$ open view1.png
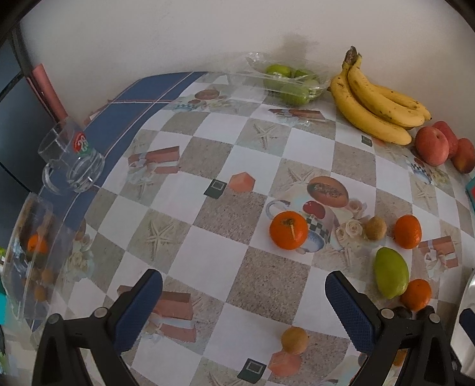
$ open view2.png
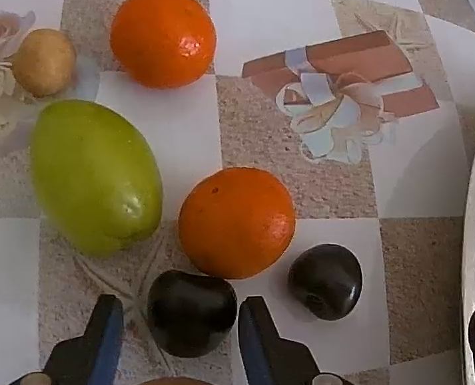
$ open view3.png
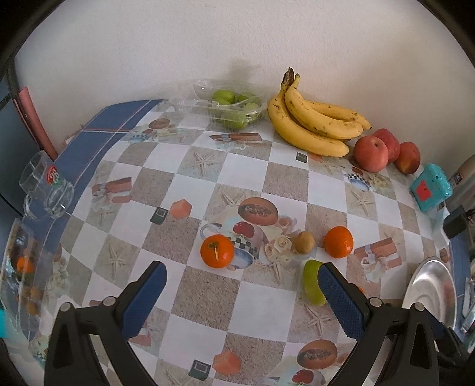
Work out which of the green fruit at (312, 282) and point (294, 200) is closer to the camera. green fruit at (312, 282)
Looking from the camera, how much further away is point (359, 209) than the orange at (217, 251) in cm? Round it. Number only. 6
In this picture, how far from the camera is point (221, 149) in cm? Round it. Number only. 29
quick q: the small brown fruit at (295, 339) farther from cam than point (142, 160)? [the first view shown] No.
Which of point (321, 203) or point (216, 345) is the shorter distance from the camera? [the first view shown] point (216, 345)
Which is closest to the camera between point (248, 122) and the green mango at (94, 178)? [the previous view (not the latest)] green mango at (94, 178)
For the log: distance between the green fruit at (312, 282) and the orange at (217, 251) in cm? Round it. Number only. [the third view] 10
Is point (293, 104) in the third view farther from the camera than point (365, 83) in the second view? Yes.
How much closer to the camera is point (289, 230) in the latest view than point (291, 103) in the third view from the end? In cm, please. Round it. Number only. 8
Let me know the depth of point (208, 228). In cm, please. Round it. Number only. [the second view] 12
